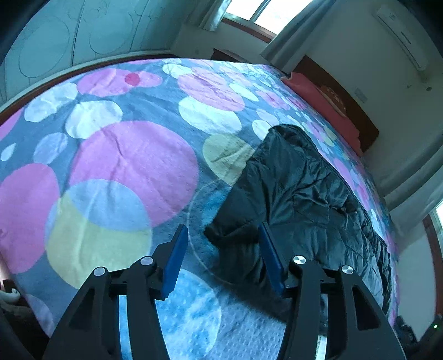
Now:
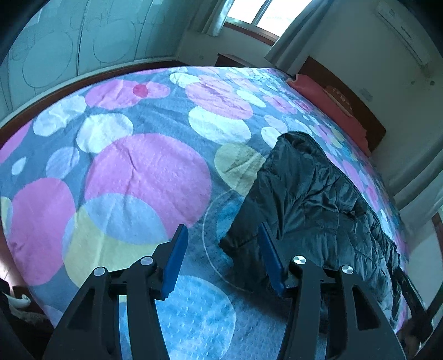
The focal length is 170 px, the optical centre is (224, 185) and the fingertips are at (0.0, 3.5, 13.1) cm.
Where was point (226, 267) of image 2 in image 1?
[211, 259]
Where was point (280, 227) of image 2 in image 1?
[267, 218]
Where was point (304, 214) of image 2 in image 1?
[293, 207]
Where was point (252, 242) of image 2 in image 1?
[239, 232]
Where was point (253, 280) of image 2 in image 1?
[239, 273]
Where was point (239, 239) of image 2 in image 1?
[225, 228]
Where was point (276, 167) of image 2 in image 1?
[266, 158]
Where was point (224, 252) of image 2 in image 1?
[210, 243]
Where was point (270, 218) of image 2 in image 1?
[258, 208]
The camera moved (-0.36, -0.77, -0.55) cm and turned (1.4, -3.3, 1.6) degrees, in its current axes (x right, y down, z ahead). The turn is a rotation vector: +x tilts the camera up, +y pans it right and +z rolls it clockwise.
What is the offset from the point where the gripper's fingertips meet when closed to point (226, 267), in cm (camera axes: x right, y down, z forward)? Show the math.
Same point in image 1: (211, 259)
Lens distortion: small
With the camera's turn undone = (211, 259) rotated by (-1.4, 3.3, -1.6) degrees = (223, 264)
Shift in x = 223 - 226 = -3 px, too small to triangulate
Estimated depth ≈ 15.6 cm
Right of the camera ≈ 0.2 cm
Down from the camera ≈ 8.2 cm
From the fingertips = (right, down, depth) - fingertips = (0.2, 8.2, 15.6) - (0.0, 3.5, 13.1) = (0.2, 4.7, 2.5) cm
Would the fingertips close on that exact spot? no
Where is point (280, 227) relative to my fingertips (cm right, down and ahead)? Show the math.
Same point in image 1: (267, 218)
Lens distortion: small
With the camera's turn undone = (267, 218) rotated by (-1.4, 3.3, -1.6) degrees = (279, 222)
Shift in y = 222 - 227 = -5 px, too small to triangulate
Estimated depth ≈ 16.8 cm
Right of the camera ≈ 5.9 cm
Down from the camera ≈ 4.4 cm
From the fingertips = (right, down, depth) - fingertips = (5.9, 4.4, 16.8) - (0.0, 3.5, 13.1) = (5.9, 0.9, 3.7) cm
Would the fingertips close on that exact spot? no
